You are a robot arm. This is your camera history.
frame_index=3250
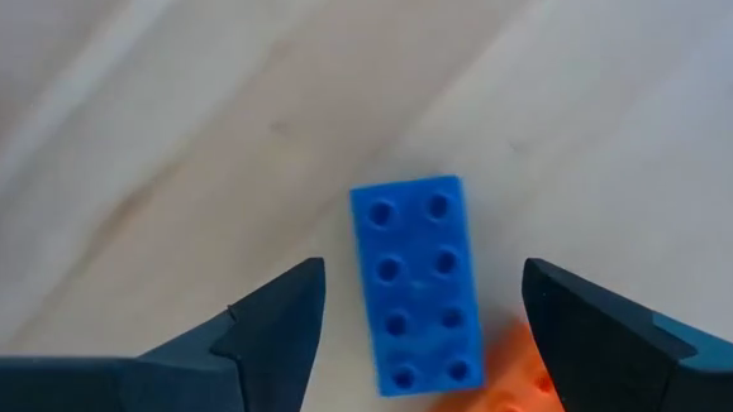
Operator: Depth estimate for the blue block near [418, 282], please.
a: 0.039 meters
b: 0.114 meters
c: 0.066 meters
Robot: b
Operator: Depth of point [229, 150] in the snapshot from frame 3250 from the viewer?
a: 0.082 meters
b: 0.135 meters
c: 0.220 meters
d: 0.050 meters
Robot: b
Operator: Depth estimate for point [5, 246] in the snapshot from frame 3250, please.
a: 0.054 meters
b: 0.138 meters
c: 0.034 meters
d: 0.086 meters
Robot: b
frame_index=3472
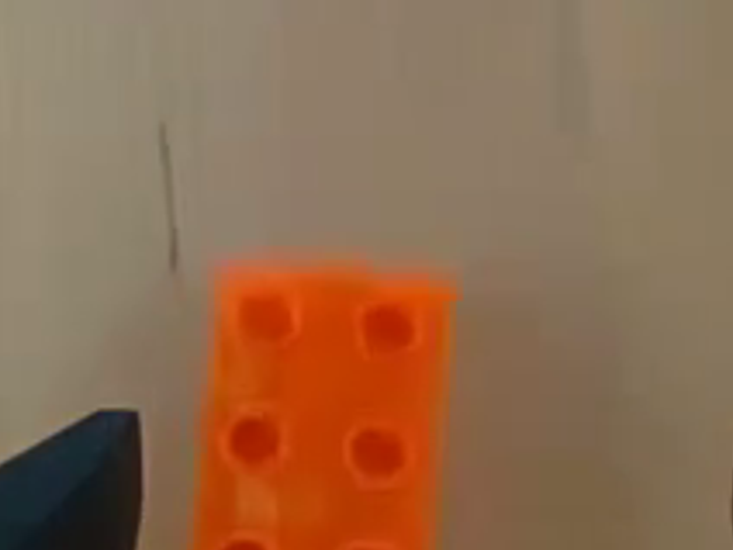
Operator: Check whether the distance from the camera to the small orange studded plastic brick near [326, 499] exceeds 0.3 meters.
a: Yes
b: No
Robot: b
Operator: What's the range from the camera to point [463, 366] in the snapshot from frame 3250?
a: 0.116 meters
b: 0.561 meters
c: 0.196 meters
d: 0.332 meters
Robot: a
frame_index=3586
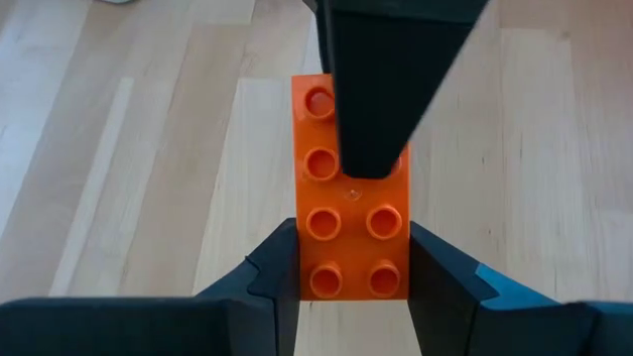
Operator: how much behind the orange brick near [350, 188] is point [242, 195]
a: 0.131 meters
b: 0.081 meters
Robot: a
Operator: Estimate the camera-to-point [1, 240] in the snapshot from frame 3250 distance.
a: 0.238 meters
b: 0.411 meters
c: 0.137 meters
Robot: c
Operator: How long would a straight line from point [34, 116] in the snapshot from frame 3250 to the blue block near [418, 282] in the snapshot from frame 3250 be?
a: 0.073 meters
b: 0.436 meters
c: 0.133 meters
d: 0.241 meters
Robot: c
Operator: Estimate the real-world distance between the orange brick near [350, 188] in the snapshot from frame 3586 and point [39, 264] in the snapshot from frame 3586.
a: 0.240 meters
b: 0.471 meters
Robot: a
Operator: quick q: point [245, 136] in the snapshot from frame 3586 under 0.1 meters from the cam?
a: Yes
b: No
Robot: b
